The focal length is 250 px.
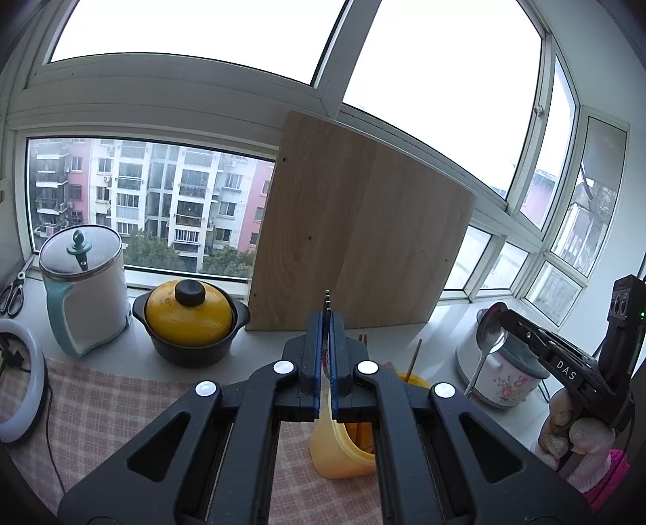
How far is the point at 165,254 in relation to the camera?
476 millimetres

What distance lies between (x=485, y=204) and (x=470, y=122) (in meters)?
0.269

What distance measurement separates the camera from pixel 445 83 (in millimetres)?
510

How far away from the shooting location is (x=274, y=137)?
37.3 centimetres

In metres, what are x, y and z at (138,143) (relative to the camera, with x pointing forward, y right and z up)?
(0.339, -0.353, 0.212)

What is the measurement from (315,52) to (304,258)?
39.8cm

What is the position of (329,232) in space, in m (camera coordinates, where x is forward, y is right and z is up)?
(0.455, 0.011, 0.041)

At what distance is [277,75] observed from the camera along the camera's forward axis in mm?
340

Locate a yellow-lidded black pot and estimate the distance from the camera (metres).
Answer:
(190,319), 0.316 metres

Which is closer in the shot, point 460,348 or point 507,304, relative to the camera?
point 460,348

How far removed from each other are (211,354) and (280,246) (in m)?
0.215

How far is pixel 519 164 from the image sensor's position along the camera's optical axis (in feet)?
2.511

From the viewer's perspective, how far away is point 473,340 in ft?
1.609

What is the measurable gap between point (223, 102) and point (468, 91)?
0.699 meters

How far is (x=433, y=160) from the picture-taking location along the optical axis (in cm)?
57.9

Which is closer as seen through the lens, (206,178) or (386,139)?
(206,178)

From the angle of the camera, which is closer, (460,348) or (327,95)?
(327,95)

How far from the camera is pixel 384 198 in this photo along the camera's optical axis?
47.6 cm
